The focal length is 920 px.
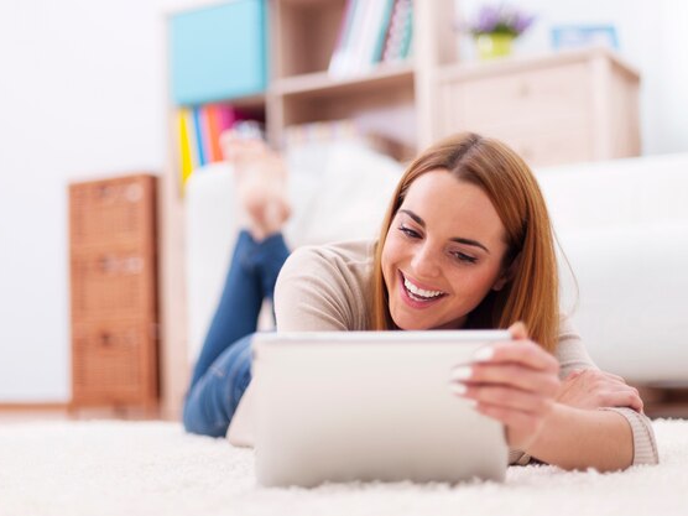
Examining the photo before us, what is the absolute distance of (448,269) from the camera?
3.54 ft

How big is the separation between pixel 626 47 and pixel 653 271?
5.20 feet

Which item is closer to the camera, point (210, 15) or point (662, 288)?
point (662, 288)

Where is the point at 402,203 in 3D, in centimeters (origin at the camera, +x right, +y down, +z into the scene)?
(7, -7, 116)

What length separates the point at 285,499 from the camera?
0.78m

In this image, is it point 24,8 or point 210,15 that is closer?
point 210,15

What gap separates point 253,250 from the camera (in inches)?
70.1

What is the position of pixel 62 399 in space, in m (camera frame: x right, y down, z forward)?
(-1.20, 0.60, 3.92)

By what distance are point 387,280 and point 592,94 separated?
1667 millimetres

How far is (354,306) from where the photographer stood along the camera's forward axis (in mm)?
1204

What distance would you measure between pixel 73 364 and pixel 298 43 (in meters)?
1.44

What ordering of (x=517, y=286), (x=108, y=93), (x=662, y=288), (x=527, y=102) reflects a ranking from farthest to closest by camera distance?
(x=108, y=93) → (x=527, y=102) → (x=662, y=288) → (x=517, y=286)

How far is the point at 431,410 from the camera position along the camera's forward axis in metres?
0.79

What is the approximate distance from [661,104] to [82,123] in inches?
95.5

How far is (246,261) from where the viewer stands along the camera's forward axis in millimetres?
1788

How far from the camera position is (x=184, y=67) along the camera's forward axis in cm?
328

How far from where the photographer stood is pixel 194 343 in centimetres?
273

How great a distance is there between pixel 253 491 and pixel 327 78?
244 cm

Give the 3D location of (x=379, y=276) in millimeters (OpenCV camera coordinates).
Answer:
(46, 24, 1185)

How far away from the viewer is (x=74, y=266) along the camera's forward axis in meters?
3.44

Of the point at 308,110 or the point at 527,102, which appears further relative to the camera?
the point at 308,110

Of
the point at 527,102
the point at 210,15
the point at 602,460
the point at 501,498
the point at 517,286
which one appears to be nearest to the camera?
the point at 501,498

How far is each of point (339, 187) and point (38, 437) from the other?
3.67ft
